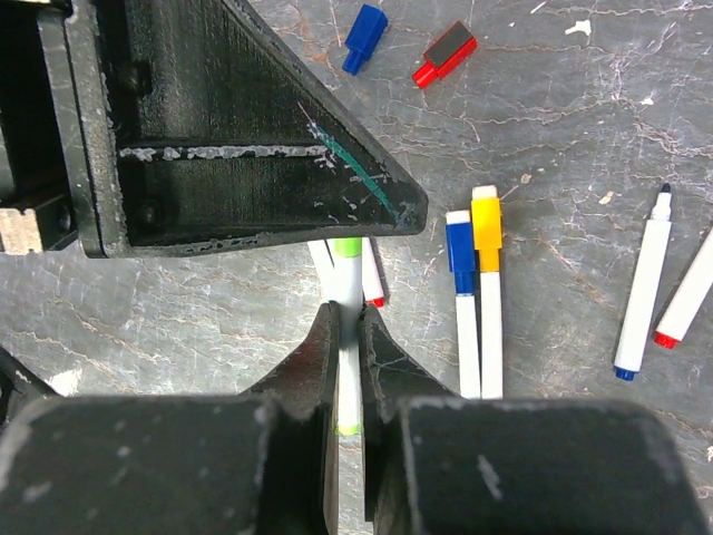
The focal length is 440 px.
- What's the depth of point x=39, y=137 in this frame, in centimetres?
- 8.8 cm.
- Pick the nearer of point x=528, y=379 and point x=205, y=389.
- Point x=528, y=379.
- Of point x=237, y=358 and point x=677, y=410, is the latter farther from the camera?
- No.
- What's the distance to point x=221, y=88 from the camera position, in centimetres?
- 10.0 cm.
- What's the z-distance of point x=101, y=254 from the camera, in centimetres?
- 9.7 cm.
